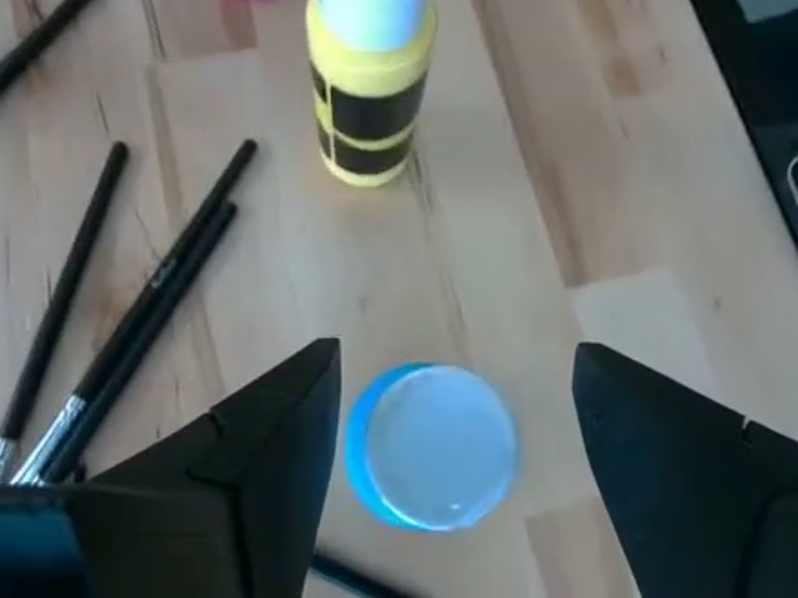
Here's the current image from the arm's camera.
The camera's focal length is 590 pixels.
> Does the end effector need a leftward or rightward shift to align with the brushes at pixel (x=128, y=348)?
Confirmed: left.
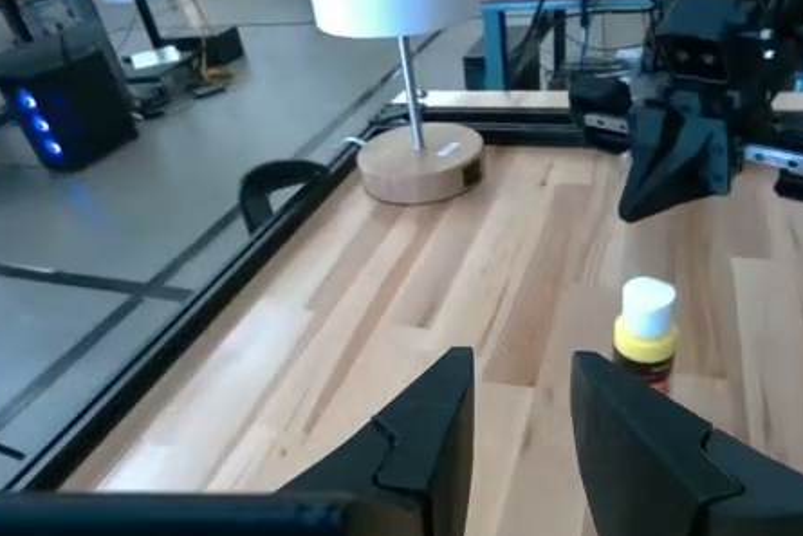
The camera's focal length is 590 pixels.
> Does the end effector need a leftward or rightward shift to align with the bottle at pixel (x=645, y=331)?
Confirmed: right.
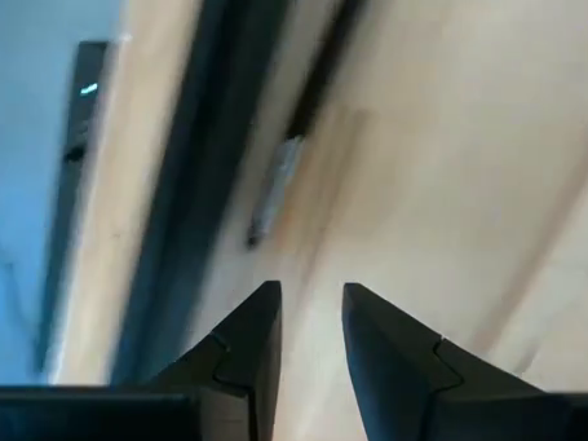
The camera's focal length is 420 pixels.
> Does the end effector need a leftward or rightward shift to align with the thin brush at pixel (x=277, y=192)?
Confirmed: left.
